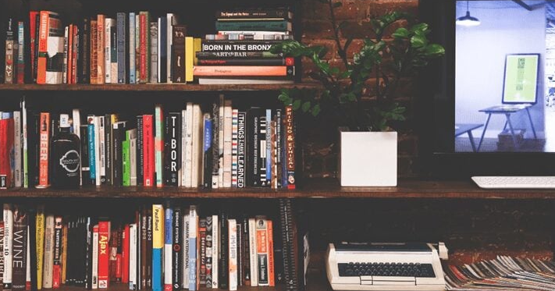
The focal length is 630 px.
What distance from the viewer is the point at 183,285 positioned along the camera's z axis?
85.4 inches

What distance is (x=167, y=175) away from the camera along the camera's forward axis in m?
2.17

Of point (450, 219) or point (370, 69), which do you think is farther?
point (450, 219)

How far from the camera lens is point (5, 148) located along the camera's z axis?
2.16m

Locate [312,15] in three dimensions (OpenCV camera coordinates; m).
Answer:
(0.13, -0.50, 2.41)

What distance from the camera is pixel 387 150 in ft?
6.92

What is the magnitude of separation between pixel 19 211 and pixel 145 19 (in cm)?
78

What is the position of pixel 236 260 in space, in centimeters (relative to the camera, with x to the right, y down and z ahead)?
(-14, 39, 217)

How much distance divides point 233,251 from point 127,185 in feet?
1.41

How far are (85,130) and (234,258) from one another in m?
0.67

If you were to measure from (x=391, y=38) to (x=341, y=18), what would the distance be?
21 centimetres

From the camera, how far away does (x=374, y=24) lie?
2.08m

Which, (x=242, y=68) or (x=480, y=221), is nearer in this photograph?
(x=242, y=68)

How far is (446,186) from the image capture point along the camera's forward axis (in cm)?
216

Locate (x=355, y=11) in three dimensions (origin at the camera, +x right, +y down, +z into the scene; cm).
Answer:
(30, -51, 240)

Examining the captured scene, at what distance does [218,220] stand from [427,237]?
0.78 m

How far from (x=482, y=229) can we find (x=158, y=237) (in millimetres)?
1251

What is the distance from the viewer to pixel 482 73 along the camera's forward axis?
219 centimetres

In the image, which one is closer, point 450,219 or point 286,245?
point 286,245

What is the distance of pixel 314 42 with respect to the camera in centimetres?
241

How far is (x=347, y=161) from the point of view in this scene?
2125 millimetres
